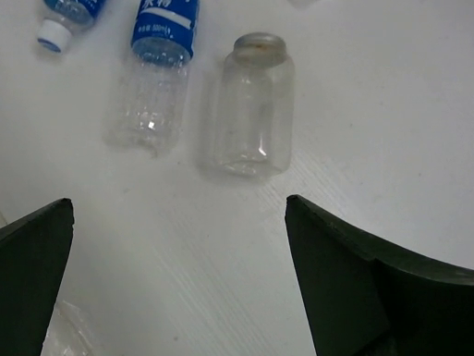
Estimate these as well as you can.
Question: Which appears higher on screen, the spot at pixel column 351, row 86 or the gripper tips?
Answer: the spot at pixel column 351, row 86

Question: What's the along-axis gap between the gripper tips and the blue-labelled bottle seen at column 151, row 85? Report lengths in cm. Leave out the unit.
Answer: 23.3

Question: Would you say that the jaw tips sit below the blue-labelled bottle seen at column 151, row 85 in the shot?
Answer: yes

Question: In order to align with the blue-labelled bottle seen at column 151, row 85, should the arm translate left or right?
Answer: left

